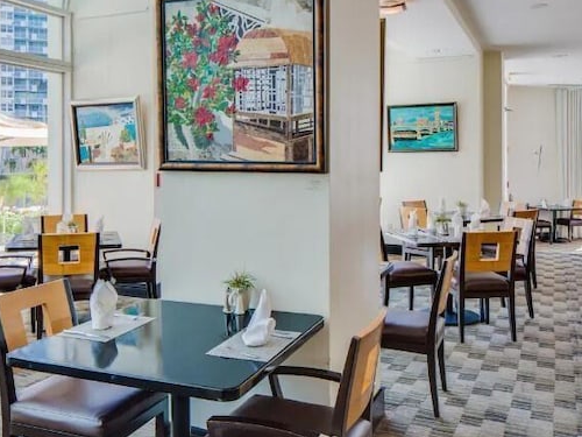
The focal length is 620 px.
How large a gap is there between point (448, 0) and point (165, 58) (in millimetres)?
4151

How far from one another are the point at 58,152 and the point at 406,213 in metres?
4.17

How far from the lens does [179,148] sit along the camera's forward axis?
119 inches

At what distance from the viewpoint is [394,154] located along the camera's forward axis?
9226mm

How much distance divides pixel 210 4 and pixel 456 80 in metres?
6.57

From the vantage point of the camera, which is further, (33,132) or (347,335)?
(33,132)

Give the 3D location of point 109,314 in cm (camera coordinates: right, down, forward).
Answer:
(-76, 40, 256)

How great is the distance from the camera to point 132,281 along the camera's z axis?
5.71 metres

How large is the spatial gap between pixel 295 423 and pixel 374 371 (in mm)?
343

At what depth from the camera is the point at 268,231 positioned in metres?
2.91

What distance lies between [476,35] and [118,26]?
14.9 feet

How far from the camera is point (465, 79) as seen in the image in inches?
346

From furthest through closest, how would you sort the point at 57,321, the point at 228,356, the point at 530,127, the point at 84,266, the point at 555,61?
the point at 530,127 > the point at 555,61 > the point at 84,266 > the point at 57,321 > the point at 228,356

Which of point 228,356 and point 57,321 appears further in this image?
point 57,321

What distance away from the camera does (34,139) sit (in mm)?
6808

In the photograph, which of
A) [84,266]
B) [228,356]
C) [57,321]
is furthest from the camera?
[84,266]

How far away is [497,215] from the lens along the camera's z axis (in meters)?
8.90

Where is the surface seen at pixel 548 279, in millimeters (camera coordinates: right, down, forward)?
(3324, 781, 8041)

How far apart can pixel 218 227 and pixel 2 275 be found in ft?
10.4

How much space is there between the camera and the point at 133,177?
273 inches

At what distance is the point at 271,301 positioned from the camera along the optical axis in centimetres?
290

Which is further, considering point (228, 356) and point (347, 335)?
point (347, 335)

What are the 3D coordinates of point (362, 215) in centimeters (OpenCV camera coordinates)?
(38, -2, 327)
